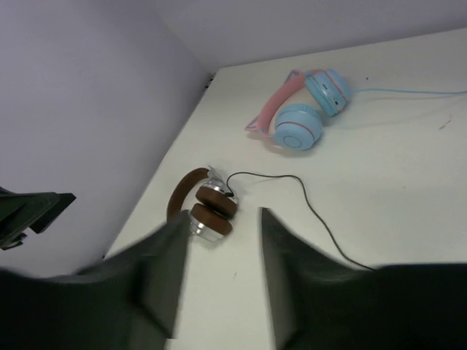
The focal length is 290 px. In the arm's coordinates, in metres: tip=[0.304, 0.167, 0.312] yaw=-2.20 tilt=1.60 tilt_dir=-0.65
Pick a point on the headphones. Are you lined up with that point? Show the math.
Headphones: pixel (299, 125)
Spot straight below the gripper: (381, 330)
Error right in the image ≈ -0.010 m
Error up in the image ≈ 0.289 m
Image right, in the arm's axes = (cos(yaw), sin(yaw)) = (cos(-2.20), sin(-2.20)) = (-0.589, -0.808)
Image up, in the arm's axes = (-sin(yaw), cos(yaw)) = (0.808, -0.589)
Move = error right * image right + error up * image up = -0.010 * (-0.589, -0.808) + 0.289 * (0.808, -0.589) = (0.239, -0.162) m
New position = tip + move = (0.304, 0.167) + (0.239, -0.162) = (0.543, 0.005) m
Length of the move = sqrt(0.239^2 + (-0.162)^2) = 0.289 m
Lined up (within 0.02 m)? 0.289 >= 0.02, so no
